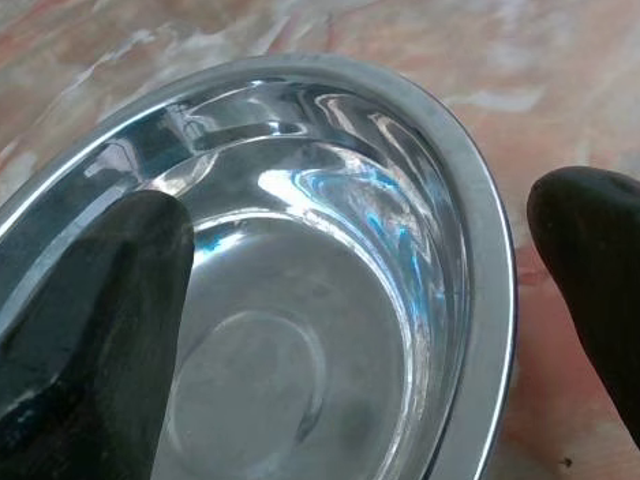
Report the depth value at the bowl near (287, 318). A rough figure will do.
6 inches
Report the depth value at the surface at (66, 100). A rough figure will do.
12 inches
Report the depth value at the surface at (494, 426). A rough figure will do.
3 inches
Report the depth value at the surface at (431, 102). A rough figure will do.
4 inches
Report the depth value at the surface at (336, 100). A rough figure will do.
5 inches
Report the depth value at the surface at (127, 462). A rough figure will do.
3 inches
